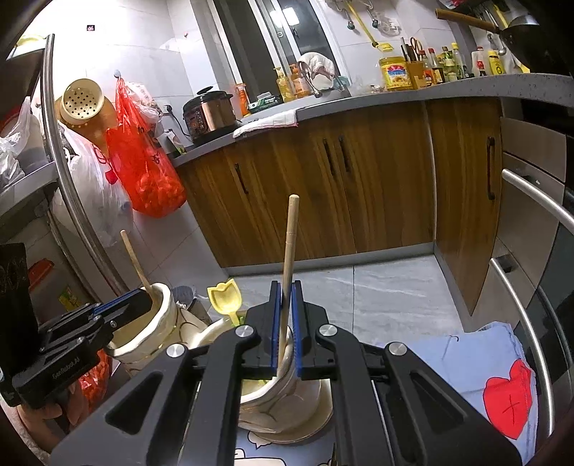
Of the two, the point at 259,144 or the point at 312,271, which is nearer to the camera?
the point at 259,144

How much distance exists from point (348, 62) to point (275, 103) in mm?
556

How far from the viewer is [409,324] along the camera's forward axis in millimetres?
713

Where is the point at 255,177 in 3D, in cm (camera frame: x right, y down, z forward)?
(-13.0, -25.4, 95.7)

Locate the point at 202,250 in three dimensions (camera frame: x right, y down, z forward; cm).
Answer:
(-46.2, 8.8, 118.9)

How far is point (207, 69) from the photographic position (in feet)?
3.516

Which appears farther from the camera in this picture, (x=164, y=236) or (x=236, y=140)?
(x=164, y=236)

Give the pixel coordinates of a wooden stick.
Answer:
(290,244)

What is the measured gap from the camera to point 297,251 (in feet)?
3.686

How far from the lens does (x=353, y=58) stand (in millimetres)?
972

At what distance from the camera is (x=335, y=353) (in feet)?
0.220

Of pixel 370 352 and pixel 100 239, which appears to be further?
pixel 100 239

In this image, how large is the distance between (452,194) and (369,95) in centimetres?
46.9

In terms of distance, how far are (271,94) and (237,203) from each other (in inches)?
33.90

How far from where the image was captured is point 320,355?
0.069 metres

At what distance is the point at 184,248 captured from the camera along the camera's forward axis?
105.8cm

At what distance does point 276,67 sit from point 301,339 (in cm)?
166.2

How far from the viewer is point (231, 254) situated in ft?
4.064
